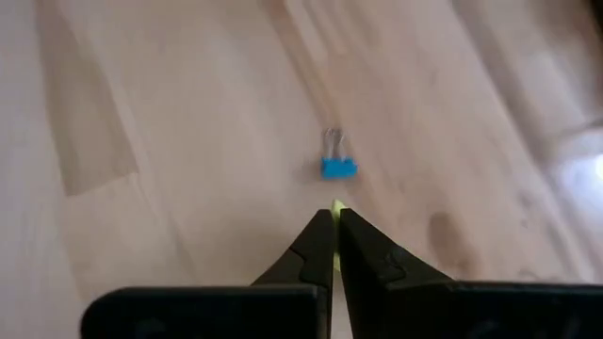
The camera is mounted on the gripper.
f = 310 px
Along the viewing direction, how far away is point (407, 47)? (in cm) Round it.
16 centimeters
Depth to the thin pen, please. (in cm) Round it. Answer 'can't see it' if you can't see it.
can't see it
What's the as-the-crow-flies distance from point (183, 29) to point (253, 41)? (in cm) Round it.
3 centimeters
Point to a blue binder clip, then give the depth in cm. Answer 'can't see it' if you can't see it.
(338, 169), 14 centimeters
